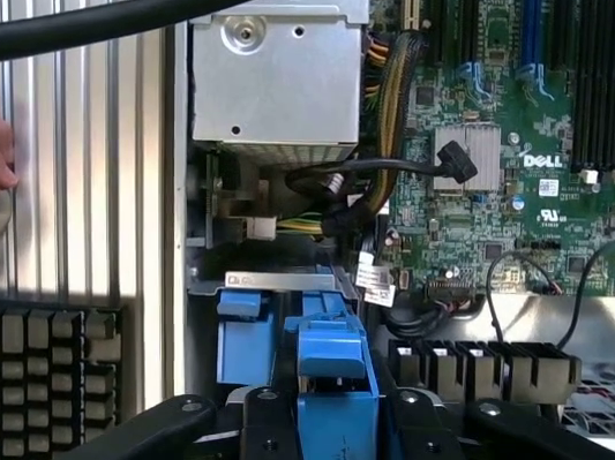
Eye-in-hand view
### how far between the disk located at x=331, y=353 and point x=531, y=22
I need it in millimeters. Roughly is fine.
291

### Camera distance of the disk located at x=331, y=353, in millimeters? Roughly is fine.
116

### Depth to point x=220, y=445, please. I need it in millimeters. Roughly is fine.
98

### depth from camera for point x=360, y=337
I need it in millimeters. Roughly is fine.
127

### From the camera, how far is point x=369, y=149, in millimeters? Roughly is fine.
275

